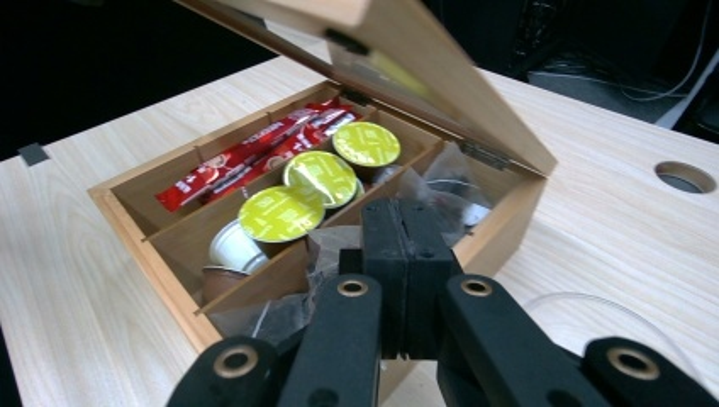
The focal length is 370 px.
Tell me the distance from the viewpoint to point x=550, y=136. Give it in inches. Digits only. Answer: 16.4
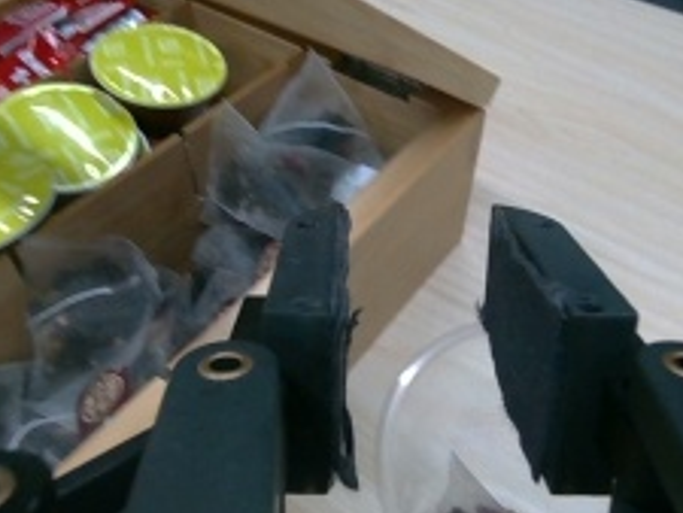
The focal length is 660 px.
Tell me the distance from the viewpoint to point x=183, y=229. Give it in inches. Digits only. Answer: 10.1
